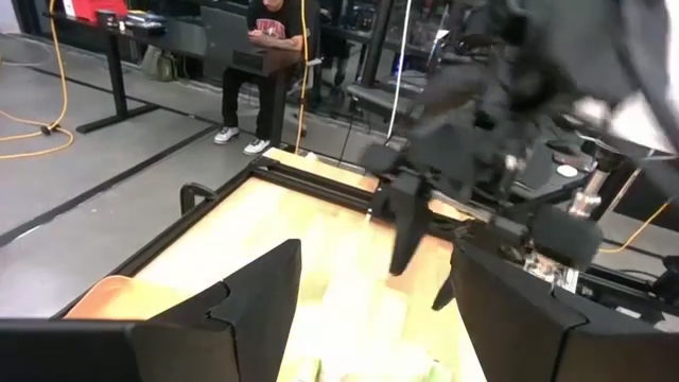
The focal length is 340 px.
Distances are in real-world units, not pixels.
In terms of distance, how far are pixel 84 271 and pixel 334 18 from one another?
2.906 m

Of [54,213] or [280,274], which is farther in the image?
[54,213]

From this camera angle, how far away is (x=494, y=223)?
258mm

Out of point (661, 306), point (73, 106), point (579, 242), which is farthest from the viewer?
point (73, 106)

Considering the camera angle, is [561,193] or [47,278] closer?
[561,193]

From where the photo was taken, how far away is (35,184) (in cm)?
199.6

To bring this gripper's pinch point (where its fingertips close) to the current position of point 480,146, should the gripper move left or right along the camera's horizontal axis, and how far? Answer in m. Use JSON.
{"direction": "right", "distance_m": 0.085}

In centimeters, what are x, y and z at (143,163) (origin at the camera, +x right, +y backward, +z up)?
(-138.7, -237.8, 21.4)

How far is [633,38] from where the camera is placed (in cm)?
19.1

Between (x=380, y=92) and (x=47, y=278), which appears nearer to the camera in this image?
(x=380, y=92)

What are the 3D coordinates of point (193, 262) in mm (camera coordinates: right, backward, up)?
(-259, -594, -118)

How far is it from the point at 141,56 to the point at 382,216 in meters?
4.102

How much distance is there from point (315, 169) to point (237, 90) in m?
2.060

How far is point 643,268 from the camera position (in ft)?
7.864

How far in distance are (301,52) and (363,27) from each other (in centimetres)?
114.8

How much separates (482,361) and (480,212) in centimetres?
19.9

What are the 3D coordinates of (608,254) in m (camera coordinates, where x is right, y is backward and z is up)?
(1.971, -2.519, -0.441)

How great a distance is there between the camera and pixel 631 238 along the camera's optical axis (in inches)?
108.74

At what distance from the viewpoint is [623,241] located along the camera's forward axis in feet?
8.844

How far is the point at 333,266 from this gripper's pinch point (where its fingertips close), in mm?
559

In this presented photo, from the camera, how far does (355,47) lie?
11.018 feet

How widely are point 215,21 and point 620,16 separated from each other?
2.379m

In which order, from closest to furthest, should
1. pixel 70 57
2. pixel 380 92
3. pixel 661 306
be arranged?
pixel 661 306 → pixel 380 92 → pixel 70 57

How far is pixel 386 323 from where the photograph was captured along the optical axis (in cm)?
56.7

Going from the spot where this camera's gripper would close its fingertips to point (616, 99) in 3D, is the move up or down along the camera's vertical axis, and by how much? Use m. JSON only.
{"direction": "up", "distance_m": 0.073}

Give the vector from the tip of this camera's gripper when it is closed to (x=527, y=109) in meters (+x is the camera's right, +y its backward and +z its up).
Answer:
(0.122, -0.133, 0.079)

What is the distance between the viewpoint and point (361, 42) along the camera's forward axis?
329.7cm
